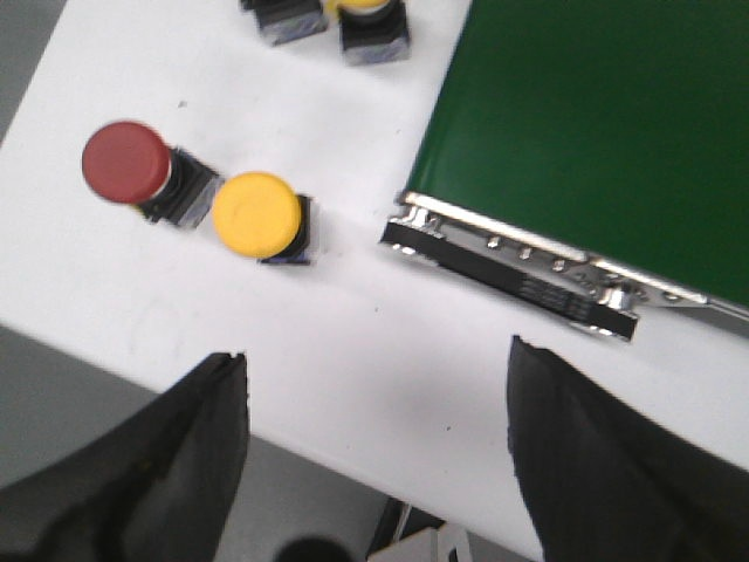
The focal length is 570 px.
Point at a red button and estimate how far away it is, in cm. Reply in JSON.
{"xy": [125, 157], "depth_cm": 25.0}
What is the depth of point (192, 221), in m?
0.314
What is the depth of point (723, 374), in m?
0.294
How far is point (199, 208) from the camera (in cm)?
31.0
